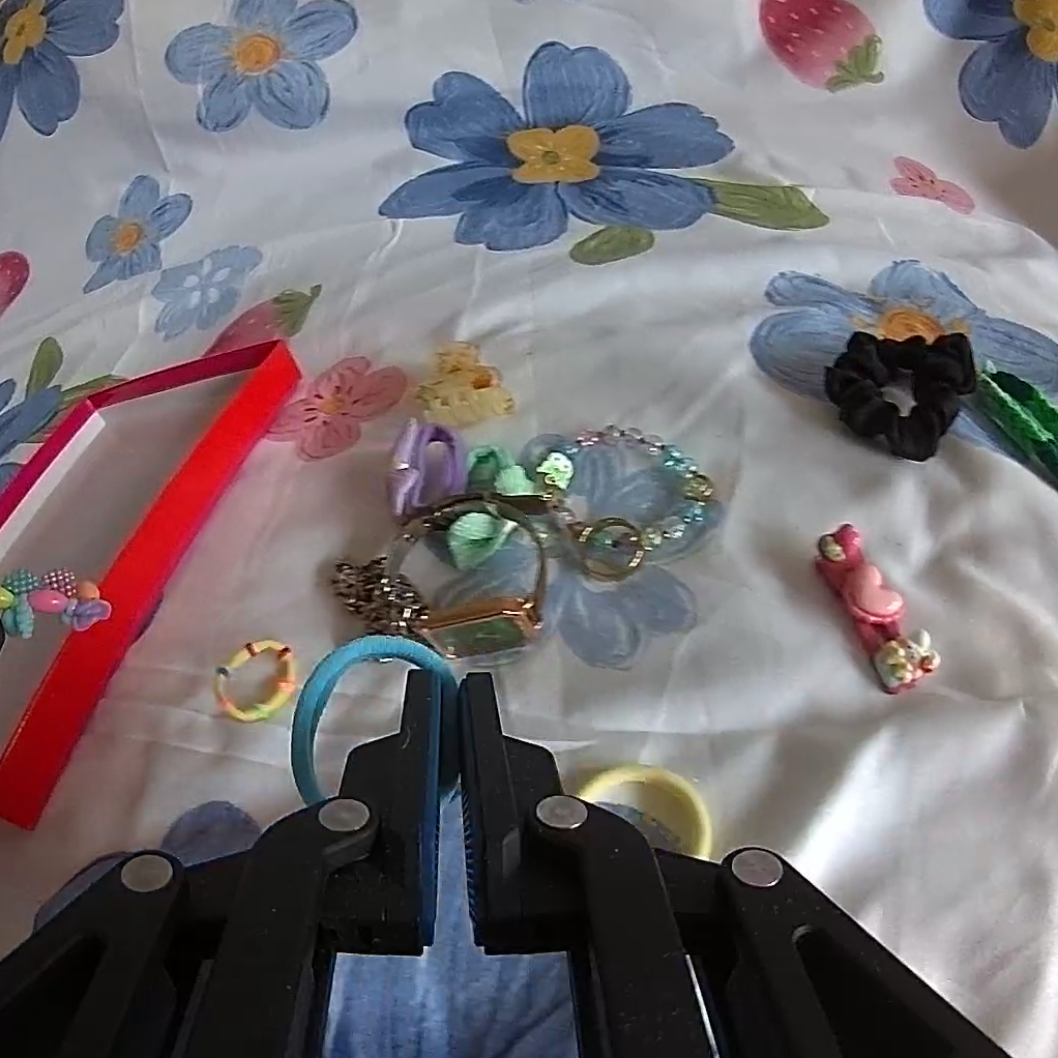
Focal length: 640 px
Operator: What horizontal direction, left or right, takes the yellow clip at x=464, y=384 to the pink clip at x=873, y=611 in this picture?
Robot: right
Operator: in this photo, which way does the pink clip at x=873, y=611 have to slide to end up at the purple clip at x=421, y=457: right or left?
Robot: left
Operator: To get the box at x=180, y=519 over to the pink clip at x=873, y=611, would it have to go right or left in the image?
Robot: right
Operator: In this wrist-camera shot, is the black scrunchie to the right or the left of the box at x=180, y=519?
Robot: right
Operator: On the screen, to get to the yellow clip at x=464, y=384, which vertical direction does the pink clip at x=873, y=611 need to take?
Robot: up
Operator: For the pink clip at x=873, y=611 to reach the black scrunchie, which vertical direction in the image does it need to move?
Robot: up
